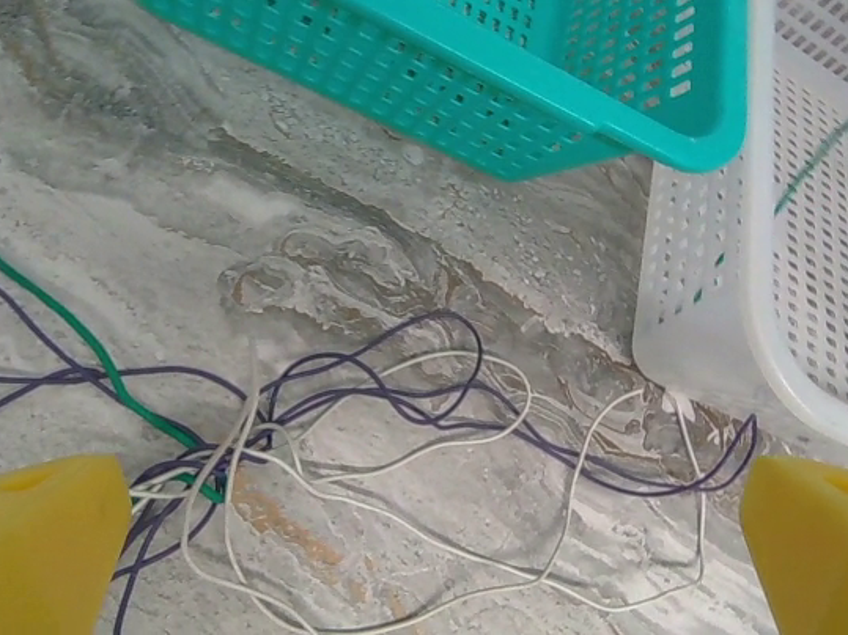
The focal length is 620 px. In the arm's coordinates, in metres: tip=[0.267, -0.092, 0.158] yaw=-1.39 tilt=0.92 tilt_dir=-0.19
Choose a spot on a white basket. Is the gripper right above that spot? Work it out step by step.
White basket: at (699, 288)
Where the gripper would land: (255, 503)
Offset right in the picture ~ 0.147 m
Offset up in the picture ~ 0.077 m
Picture right, in the arm's axes = (cos(yaw), sin(yaw)) = (cos(-1.39), sin(-1.39)) = (0.180, -0.984)
Picture up, in the arm's axes = (-sin(yaw), cos(yaw)) = (0.984, 0.180)
Move = offset right * picture right + offset up * picture up = 0.147 * (0.180, -0.984) + 0.077 * (0.984, 0.180) = (0.102, -0.131) m
New position = tip + move = (0.267, -0.092) + (0.102, -0.131) = (0.369, -0.223) m
Length of the move = sqrt(0.102**2 + (-0.131)**2) = 0.166 m
Lined up (within 0.02 m)? 0.166 >= 0.02, so no
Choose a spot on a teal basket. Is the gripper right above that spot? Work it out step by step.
Teal basket: at (435, 24)
Where the gripper would land: (255, 503)
Offset right in the picture ~ 0.017 m
Offset up in the picture ~ 0.126 m
Picture right, in the arm's axes = (cos(yaw), sin(yaw)) = (cos(-1.39), sin(-1.39)) = (0.180, -0.984)
Picture up, in the arm's axes = (-sin(yaw), cos(yaw)) = (0.984, 0.180)
Move = offset right * picture right + offset up * picture up = 0.017 * (0.180, -0.984) + 0.126 * (0.984, 0.180) = (0.127, 0.006) m
New position = tip + move = (0.267, -0.092) + (0.127, 0.006) = (0.394, -0.086) m
Length of the move = sqrt(0.127**2 + 0.006**2) = 0.127 m
Lined up (within 0.02 m)? 0.127 >= 0.02, so no
